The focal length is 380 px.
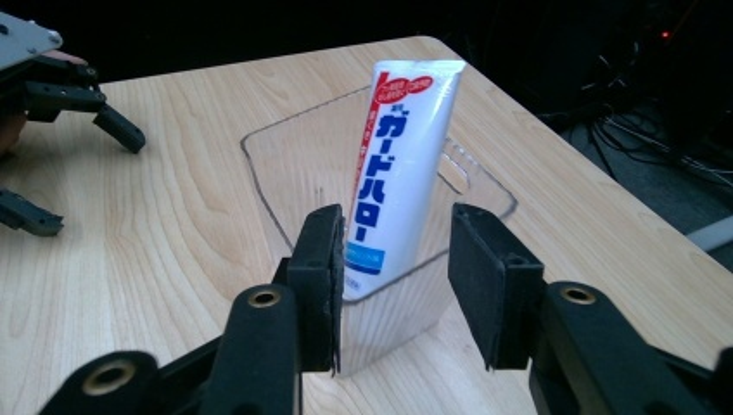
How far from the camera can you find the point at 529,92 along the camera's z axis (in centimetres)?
156.9

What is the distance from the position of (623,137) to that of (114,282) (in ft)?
6.148

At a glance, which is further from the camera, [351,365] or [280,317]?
[351,365]

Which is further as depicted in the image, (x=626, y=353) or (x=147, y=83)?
(x=147, y=83)

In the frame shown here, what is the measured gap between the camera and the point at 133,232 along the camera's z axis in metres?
0.271

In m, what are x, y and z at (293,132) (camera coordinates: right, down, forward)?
(-0.040, -0.041, 0.204)

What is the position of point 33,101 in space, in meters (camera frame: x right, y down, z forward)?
(-0.234, -0.075, 0.263)

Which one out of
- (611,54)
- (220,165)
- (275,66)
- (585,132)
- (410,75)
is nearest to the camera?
(410,75)

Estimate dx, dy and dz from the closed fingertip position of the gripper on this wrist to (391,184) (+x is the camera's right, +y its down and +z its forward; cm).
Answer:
(0.4, -1.8, 8.1)

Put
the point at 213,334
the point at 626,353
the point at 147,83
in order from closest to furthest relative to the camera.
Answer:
the point at 626,353
the point at 213,334
the point at 147,83

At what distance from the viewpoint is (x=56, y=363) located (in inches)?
8.28

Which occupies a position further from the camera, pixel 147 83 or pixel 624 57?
pixel 624 57

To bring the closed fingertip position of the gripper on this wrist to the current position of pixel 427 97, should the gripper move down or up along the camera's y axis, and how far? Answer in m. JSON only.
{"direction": "up", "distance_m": 0.059}

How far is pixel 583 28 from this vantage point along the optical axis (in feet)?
4.345

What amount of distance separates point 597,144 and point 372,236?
1.659 metres

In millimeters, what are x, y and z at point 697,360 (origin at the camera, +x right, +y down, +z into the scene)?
(218, 101, 246)

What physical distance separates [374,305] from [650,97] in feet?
7.226

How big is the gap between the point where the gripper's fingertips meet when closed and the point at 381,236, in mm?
87

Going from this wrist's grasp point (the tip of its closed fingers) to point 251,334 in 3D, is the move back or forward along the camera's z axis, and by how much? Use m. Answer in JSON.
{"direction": "back", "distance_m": 0.054}

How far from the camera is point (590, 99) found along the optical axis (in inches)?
60.07

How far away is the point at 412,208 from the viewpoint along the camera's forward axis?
0.196 m

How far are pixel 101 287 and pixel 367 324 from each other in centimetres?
18.9

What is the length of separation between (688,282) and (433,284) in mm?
248

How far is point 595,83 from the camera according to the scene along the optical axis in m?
1.496

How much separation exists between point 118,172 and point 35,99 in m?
0.071

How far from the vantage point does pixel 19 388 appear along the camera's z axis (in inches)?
7.94

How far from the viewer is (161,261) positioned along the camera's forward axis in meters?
0.258
